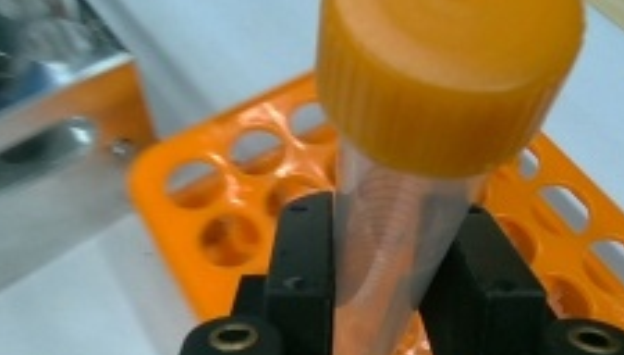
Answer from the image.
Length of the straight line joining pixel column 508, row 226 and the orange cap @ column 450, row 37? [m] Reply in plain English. As the crow flies, pixel column 508, row 226 to the orange cap @ column 450, row 37 is 0.149 m.
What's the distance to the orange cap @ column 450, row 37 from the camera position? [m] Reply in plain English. The orange cap @ column 450, row 37 appears at a camera distance of 0.043 m.
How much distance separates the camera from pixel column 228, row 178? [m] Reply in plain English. The distance from the camera to pixel column 228, row 178 is 0.186 m.
